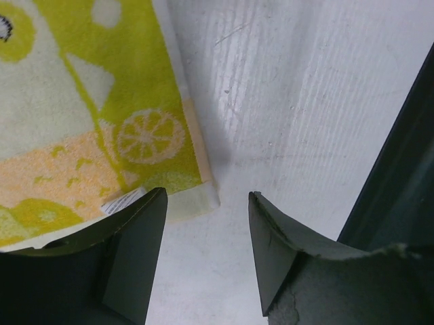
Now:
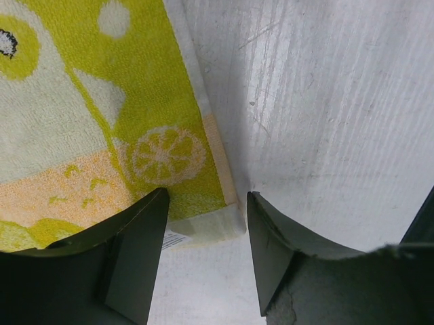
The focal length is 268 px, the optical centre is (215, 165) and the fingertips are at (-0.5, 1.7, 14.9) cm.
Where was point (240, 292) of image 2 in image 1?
[215, 267]
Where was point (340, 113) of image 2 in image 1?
[299, 101]
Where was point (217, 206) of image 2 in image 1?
[194, 183]
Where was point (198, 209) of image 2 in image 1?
[177, 186]
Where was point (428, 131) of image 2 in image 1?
[368, 118]
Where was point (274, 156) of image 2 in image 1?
[245, 138]
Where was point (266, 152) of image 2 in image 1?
[238, 134]
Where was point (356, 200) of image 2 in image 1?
[313, 178]
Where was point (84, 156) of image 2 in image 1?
[71, 137]
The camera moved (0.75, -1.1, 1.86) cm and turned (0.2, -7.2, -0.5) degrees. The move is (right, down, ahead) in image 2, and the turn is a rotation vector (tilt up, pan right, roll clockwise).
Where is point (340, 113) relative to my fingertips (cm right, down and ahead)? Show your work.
Match in image 1: (299, 101)
Lens distortion: small
Without the rotation = (299, 101) rotated by (-0.2, 7.2, 0.5) degrees = (338, 100)
Parallax in y = 100 - 113 = -13 px
Pixels from centre = 100 - 165 = -65 px
Depth = (focal length * move down - pixels from centre * move ahead) / parallax = (268 * (-1.1) - (-65) * 1.86) / (-13) = (-294.8 - (-120.9)) / (-13) = -173.9 / (-13) = 13.4 cm
Right of the camera = (x - centre x) * depth / focal length = (340 - 215) * 13.4 / 268 = 6.2 cm
Down from the camera = (y - centre y) * depth / focal length = (113 - 165) * 13.4 / 268 = -2.6 cm
From the fingertips = (right, down, depth) - fingertips = (6.2, -2.6, 13.4) - (-0.5, 1.7, 14.9) = (6.7, -4.3, -1.5) cm
Between the fingers? no
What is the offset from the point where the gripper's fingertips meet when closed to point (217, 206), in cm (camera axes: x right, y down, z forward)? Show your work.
Match in image 1: (194, 183)
Lens distortion: small
Without the rotation = (194, 183) rotated by (-0.2, 7.2, 0.5) degrees = (228, 184)
Parallax in y = 184 - 206 = -22 px
Pixels from centre = 184 - 165 = 19 px
Depth = (focal length * move down - pixels from centre * move ahead) / parallax = (268 * (-1.1) - 19 * 1.86) / (-22) = (-294.8 - 35.34) / (-22) = -330.14 / (-22) = 15.0 cm
Right of the camera = (x - centre x) * depth / focal length = (217 - 215) * 15.0 / 268 = 0.1 cm
Down from the camera = (y - centre y) * depth / focal length = (206 - 165) * 15.0 / 268 = 2.3 cm
From the fingertips = (right, down, depth) - fingertips = (0.1, 2.3, 15.0) - (-0.5, 1.7, 14.9) = (0.6, 0.6, 0.1) cm
Between the fingers? yes
